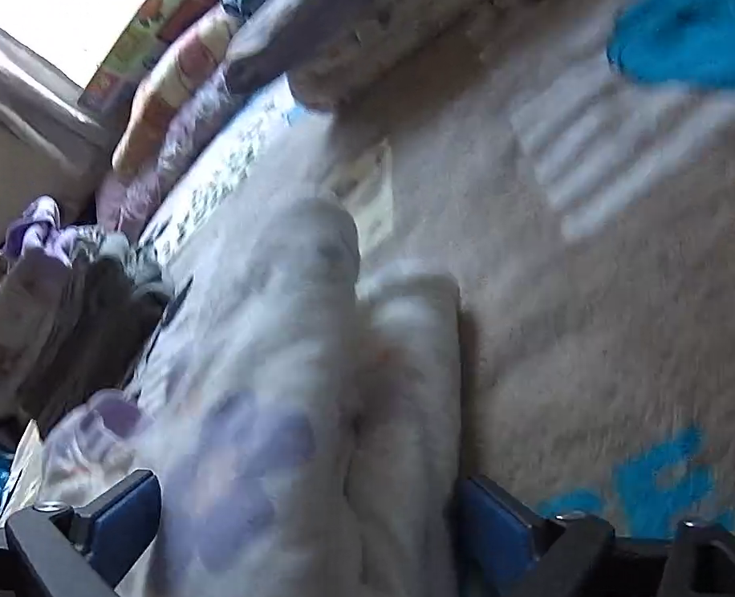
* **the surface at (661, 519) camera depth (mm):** 111
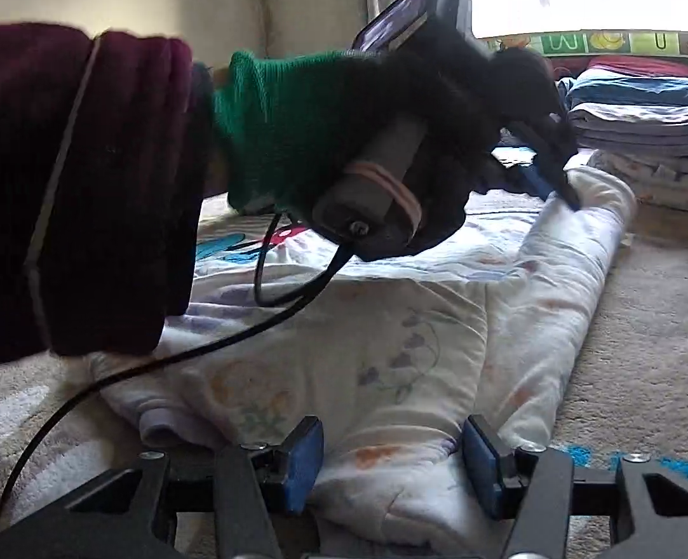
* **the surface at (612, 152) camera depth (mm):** 447
